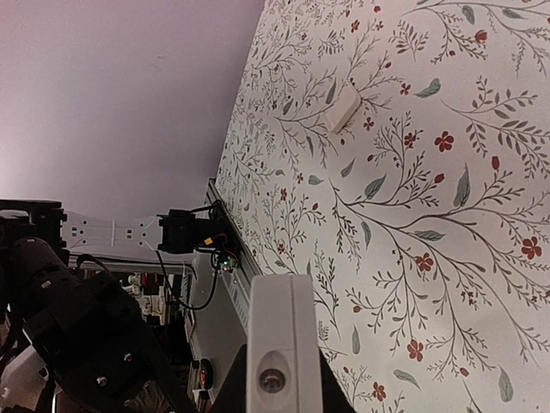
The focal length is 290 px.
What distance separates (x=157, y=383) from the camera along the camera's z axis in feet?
0.460

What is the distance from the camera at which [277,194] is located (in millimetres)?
441

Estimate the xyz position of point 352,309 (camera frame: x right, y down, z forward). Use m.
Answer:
(0.076, 0.103, 0.275)

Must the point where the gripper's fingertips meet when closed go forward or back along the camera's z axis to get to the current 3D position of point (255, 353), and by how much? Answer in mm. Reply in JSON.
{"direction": "back", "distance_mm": 39}

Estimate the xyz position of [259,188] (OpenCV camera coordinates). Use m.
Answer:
(-0.029, -0.030, 0.500)

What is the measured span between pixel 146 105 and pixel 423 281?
68.5cm

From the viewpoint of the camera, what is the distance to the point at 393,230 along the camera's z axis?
24.3 centimetres

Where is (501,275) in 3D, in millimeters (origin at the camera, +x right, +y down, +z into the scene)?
(148, 46, 150)

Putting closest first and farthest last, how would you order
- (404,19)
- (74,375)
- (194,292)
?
(74,375) < (404,19) < (194,292)

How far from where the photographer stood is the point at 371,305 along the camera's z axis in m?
0.253

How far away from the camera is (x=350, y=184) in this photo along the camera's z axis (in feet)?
0.979

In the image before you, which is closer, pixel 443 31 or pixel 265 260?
pixel 443 31

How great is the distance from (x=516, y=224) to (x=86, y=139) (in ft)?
2.639

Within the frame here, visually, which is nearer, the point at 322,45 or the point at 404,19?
the point at 404,19

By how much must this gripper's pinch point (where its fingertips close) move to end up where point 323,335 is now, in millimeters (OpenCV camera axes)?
(53, 95, 217)

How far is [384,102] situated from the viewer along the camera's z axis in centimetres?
26.0

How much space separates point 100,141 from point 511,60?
0.781 m

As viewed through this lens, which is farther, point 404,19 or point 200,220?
point 200,220

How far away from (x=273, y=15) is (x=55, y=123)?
1.876 feet

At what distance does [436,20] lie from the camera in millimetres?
200

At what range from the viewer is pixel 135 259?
80.4 cm

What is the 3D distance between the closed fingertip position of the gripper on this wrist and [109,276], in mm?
112

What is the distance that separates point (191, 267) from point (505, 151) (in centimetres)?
87.5

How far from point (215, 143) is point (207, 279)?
358 millimetres

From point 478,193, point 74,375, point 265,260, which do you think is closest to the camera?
point 74,375

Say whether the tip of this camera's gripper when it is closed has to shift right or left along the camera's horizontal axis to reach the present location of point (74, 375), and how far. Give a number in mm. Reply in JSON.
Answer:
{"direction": "left", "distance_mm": 107}

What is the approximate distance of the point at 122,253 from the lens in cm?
77.8
